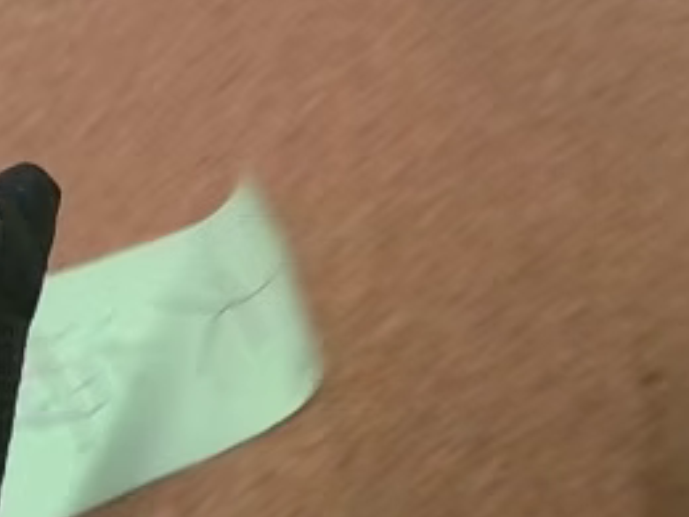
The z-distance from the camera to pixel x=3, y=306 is 9.0cm.
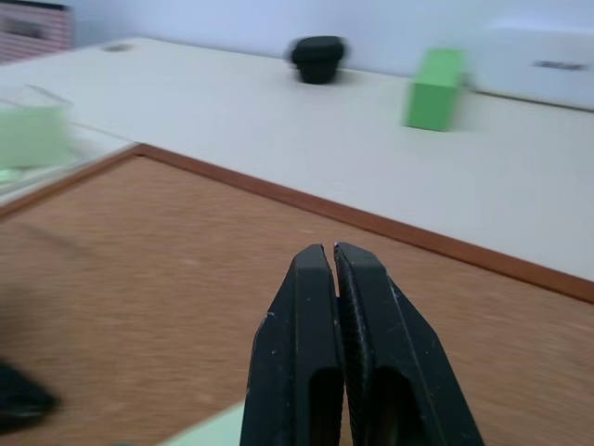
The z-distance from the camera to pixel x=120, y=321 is 17.6cm.
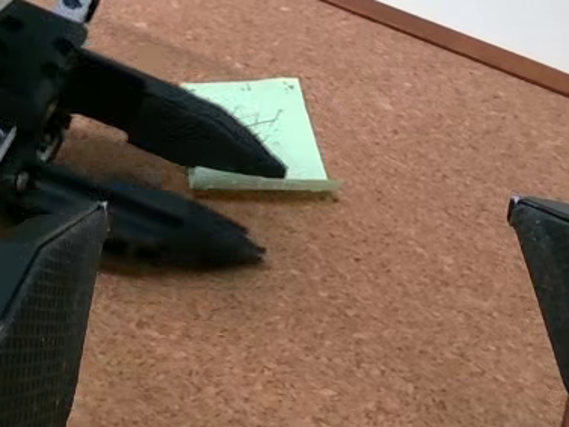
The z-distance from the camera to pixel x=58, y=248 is 7.9cm.
